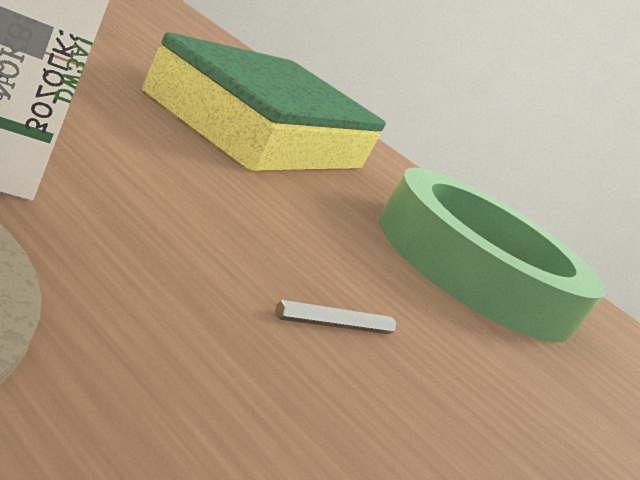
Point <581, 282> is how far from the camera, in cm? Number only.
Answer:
31.4
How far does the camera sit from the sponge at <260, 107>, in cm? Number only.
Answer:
29.5
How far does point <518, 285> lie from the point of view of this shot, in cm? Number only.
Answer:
28.5
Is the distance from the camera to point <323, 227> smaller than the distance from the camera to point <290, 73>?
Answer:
yep
